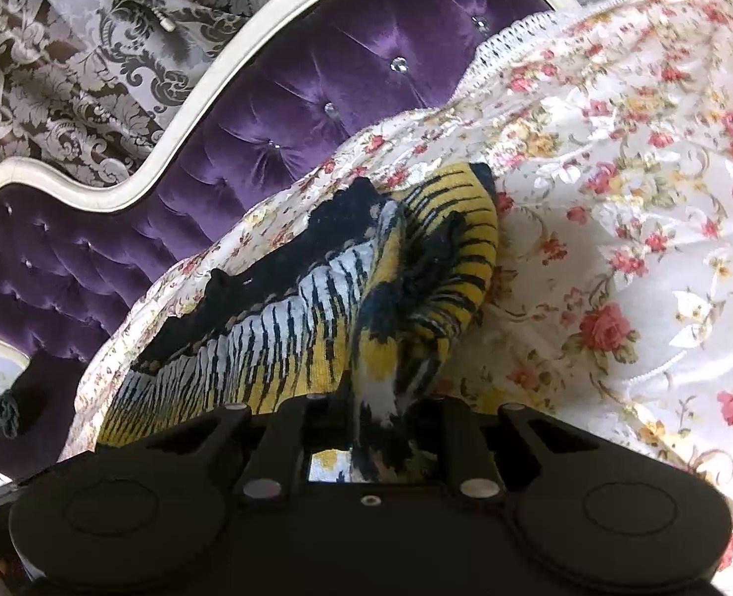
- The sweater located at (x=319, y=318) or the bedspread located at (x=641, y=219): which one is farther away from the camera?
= sweater
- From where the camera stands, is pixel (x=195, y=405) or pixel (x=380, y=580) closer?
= pixel (x=380, y=580)
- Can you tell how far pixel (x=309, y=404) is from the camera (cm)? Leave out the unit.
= 9.3
